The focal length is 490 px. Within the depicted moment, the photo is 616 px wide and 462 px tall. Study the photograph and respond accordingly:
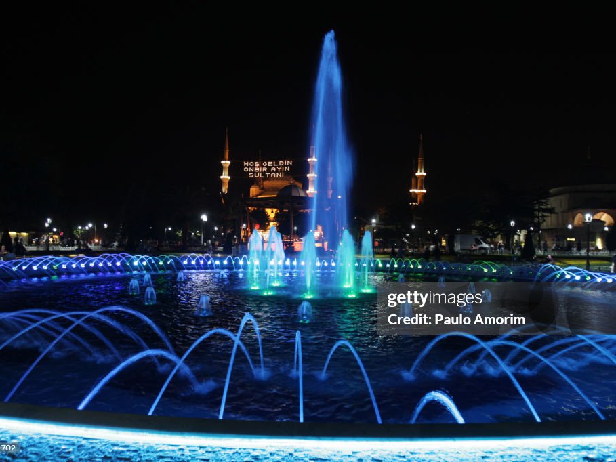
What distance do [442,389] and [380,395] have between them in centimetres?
93

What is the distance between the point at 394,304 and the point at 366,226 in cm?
6088

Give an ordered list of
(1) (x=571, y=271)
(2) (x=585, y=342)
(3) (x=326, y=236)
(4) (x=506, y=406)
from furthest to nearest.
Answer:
(3) (x=326, y=236)
(1) (x=571, y=271)
(2) (x=585, y=342)
(4) (x=506, y=406)

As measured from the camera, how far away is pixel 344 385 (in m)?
6.69

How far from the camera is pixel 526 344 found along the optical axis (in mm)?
9391

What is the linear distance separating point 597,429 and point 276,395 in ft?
11.8

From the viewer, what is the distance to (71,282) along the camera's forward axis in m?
19.8

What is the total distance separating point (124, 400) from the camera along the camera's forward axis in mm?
5961

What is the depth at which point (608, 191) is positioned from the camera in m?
77.5

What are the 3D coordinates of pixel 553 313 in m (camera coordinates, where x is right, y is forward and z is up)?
(6.65, 13.13, -2.23)

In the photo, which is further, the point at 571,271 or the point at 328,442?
the point at 571,271

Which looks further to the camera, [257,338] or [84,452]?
[257,338]

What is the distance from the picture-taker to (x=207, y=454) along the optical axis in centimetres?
400

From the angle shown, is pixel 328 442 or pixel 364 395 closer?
pixel 328 442

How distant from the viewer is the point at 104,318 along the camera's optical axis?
11509 mm

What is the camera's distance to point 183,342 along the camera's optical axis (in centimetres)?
927

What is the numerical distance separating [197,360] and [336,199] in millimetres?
56931

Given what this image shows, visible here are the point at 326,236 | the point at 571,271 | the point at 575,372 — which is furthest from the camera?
the point at 326,236

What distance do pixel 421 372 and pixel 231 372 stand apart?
285 centimetres

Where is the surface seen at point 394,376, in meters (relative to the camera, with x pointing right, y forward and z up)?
(1.26, 7.10, -2.13)

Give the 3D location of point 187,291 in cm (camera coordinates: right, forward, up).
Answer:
(-438, 1766, -221)

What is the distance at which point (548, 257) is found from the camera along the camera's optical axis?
27936mm

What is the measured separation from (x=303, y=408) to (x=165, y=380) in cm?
224
